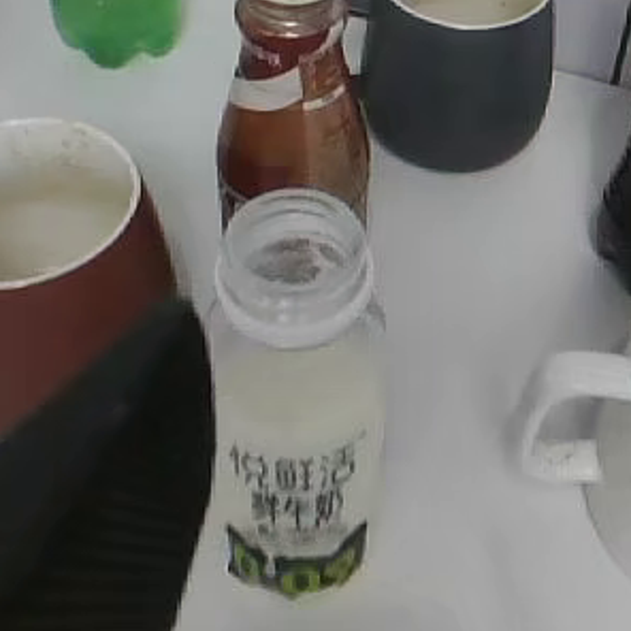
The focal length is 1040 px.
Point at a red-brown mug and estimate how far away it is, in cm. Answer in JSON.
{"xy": [24, 244], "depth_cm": 38.2}
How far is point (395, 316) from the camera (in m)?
0.413
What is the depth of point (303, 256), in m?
0.262
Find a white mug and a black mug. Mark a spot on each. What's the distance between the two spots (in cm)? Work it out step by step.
White mug: at (621, 465), depth: about 32.8 cm
Black mug: at (457, 77), depth: about 43.4 cm
Offset in the image plane: about 14.0 cm
Depth offset = 43.4 - 32.8 = 10.6 cm
Straight-line distance = sqrt(offset in the image plane^2 + depth offset^2) = sqrt(14.0^2 + 10.6^2) = 17.6 cm
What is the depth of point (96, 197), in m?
0.374
